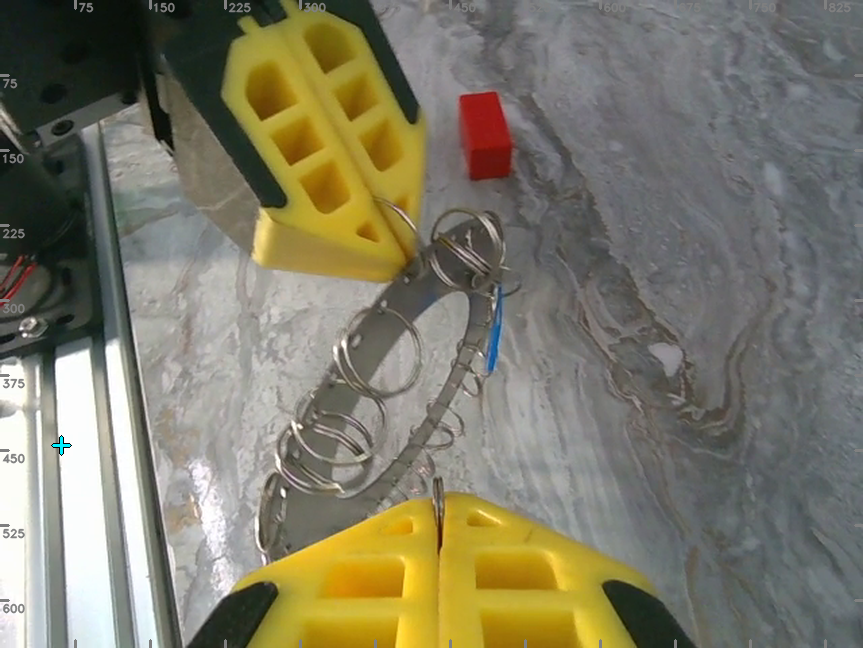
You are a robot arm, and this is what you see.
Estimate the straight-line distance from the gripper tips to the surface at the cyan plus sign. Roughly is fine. 0.29 meters
